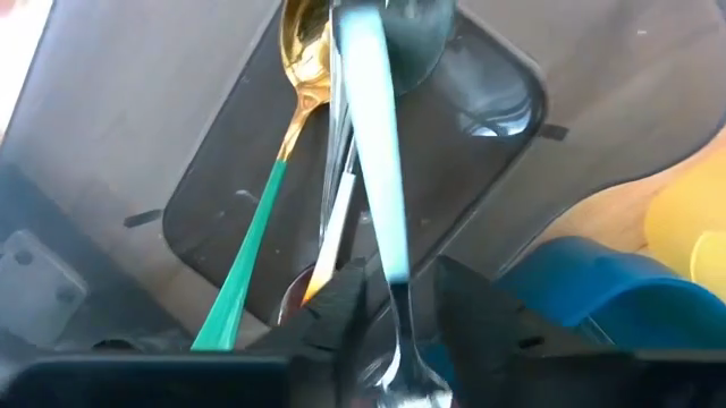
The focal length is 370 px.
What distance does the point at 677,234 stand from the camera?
0.146 metres

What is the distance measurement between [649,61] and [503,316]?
0.445 feet

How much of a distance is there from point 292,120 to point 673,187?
0.162 metres

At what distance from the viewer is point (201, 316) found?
211mm

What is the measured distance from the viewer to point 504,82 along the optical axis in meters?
0.152

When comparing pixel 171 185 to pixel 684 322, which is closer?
pixel 684 322

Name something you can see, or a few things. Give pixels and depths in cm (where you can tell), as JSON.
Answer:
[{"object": "grey tray", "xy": [227, 194], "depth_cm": 18.7}, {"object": "light-blue spoon", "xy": [368, 125]}, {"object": "green handle", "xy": [244, 262], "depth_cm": 14.7}]

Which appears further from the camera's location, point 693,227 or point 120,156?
point 120,156

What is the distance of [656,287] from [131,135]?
0.230m

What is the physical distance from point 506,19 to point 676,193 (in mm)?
99

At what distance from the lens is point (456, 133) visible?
16.0 centimetres

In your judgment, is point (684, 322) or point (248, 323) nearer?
point (684, 322)

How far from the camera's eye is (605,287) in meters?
0.104

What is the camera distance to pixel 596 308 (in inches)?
4.00

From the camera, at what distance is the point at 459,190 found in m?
0.166

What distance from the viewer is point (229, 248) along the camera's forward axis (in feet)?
0.639

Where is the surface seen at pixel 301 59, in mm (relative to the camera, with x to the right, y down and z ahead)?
(-26, -60, 148)

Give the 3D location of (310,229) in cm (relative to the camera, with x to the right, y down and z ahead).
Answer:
(-2.8, 1.1, 18.4)
